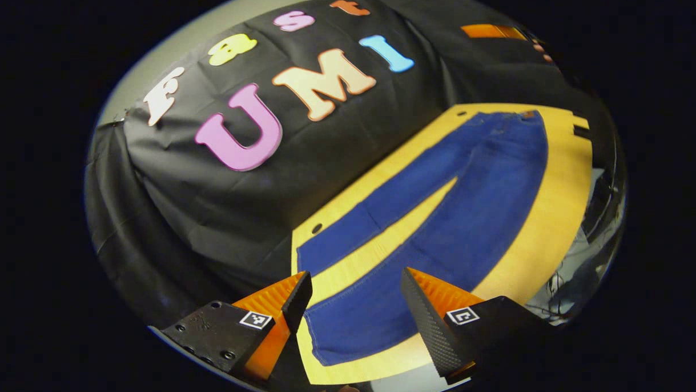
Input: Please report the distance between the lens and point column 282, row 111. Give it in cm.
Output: 55.0
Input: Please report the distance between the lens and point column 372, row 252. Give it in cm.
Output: 40.5
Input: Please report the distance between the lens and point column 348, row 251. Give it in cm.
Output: 46.2
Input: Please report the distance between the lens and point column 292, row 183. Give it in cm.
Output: 67.0
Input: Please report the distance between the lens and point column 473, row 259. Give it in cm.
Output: 23.1
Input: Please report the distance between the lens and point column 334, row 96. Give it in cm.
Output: 59.0
